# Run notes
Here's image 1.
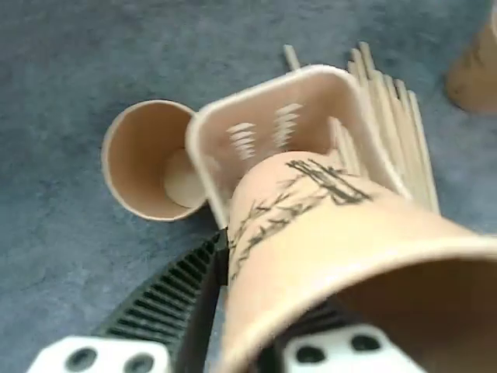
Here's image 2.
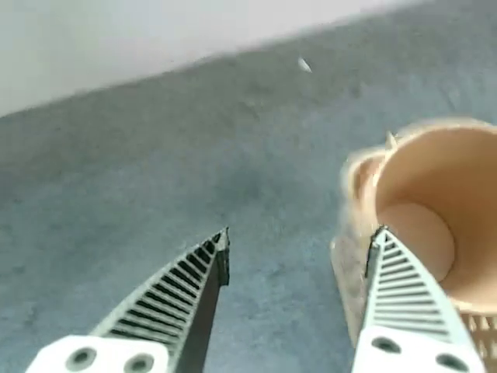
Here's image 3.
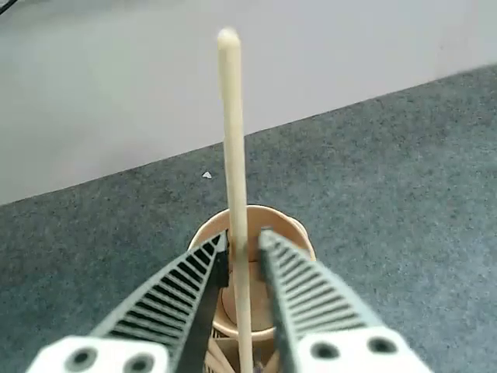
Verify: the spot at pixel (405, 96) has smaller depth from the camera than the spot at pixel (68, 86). No
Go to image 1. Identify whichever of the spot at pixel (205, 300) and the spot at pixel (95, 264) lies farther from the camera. The spot at pixel (95, 264)
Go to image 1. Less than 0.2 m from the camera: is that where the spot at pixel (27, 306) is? No
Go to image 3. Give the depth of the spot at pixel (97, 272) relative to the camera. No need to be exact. 0.39 m
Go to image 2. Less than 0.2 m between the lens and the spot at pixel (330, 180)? No
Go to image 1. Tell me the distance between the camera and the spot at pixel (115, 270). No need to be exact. 0.30 m
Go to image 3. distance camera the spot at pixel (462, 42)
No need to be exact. 0.49 m
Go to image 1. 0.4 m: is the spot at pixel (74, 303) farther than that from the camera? No
